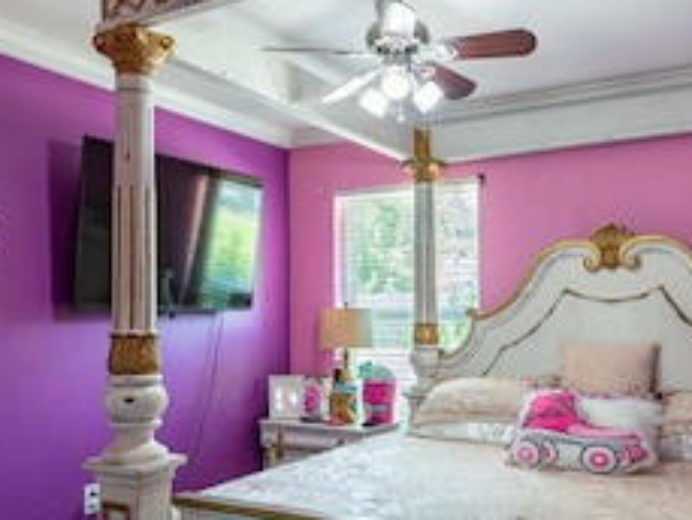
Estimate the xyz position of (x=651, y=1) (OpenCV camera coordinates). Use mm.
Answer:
(1126, -935, 2883)

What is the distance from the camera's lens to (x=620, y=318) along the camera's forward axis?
12.2 ft

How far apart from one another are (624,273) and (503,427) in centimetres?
102

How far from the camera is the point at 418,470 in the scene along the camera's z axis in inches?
108

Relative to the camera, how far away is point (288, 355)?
4862 millimetres

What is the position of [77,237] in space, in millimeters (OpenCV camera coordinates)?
(-1193, -80, 3268)

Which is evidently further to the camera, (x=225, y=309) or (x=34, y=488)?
(x=225, y=309)

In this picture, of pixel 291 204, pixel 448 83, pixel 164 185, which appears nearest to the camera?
pixel 448 83

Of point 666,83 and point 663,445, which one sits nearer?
point 663,445

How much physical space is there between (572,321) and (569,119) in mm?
1060

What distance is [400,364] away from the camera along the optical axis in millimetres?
4589

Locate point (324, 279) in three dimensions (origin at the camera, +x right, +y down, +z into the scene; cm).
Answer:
(-14, 16, 477)

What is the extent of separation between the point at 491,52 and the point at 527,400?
1.47 m

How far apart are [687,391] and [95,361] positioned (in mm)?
2741

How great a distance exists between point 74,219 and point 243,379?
1561 millimetres

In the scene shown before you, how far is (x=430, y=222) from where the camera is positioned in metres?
4.19

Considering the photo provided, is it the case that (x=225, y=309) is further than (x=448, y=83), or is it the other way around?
(x=225, y=309)

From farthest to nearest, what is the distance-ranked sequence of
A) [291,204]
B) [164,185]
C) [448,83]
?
1. [291,204]
2. [164,185]
3. [448,83]

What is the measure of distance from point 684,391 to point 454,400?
1.04m

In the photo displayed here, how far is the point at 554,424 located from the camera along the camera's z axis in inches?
116

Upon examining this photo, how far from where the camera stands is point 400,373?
15.0 ft

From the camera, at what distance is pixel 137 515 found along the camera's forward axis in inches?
83.7

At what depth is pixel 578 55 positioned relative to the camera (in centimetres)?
347
